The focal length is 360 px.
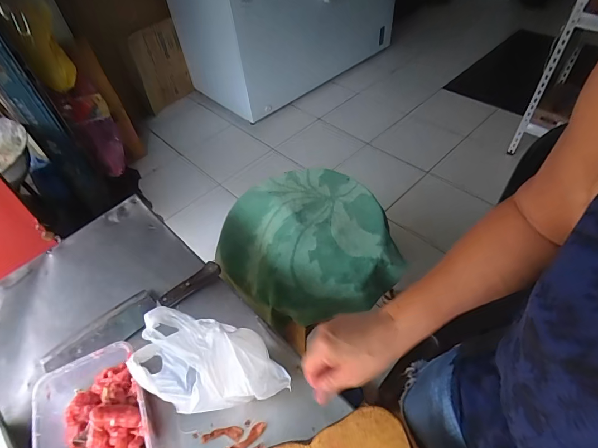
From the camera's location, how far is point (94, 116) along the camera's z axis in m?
1.730

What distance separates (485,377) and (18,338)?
83.9cm

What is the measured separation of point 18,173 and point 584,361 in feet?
4.956

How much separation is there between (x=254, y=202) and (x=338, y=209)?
0.254m

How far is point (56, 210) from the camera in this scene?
5.351 ft

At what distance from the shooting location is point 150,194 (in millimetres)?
1927

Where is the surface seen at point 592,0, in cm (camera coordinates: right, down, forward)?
(112.1, -85.6, 136.2)

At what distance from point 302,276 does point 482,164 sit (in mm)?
1456

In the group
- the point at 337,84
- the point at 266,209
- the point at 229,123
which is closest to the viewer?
the point at 266,209

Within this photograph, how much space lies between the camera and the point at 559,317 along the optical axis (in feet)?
0.739

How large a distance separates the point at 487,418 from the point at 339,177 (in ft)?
2.558

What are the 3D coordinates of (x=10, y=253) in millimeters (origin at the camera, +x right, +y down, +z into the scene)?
(-1065, 108, 1314)

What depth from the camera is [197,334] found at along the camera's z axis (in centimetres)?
48.1

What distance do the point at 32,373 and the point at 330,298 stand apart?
61.5 cm

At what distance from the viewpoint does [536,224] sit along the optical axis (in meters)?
0.344

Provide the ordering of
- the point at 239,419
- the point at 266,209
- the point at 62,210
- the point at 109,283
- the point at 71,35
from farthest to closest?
1. the point at 62,210
2. the point at 71,35
3. the point at 266,209
4. the point at 109,283
5. the point at 239,419

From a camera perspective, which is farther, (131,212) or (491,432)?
(131,212)

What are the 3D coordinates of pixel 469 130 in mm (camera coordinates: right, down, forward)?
(1003, -548, 2089)

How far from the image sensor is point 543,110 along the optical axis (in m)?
1.688

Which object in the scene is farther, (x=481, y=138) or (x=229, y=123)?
(x=229, y=123)

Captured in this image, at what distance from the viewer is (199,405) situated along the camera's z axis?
48.7cm

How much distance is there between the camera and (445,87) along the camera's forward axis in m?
2.438

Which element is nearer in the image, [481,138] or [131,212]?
[131,212]
